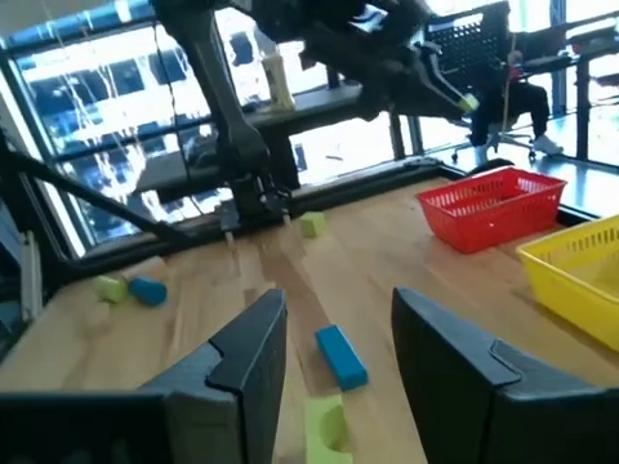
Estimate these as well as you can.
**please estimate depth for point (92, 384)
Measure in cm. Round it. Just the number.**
43

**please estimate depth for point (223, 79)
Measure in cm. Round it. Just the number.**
67

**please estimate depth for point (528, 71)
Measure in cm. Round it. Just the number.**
289

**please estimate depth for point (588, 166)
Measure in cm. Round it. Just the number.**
311

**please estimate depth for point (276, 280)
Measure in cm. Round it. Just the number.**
55

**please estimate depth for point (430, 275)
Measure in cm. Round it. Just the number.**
48

